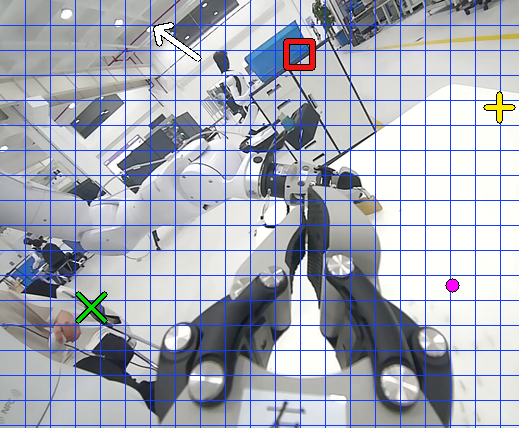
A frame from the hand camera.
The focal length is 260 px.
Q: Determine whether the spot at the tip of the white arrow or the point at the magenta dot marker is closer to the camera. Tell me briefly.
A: I'd say the point at the magenta dot marker.
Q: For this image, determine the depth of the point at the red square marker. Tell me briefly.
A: 2.25 m from the camera.
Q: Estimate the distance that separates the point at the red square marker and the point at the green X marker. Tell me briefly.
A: Best guess: 2.43 m.
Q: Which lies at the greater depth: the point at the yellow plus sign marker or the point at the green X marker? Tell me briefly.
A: That's the point at the green X marker.
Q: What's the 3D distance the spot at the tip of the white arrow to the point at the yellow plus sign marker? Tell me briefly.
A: Roughly 7.93 m in a straight line.
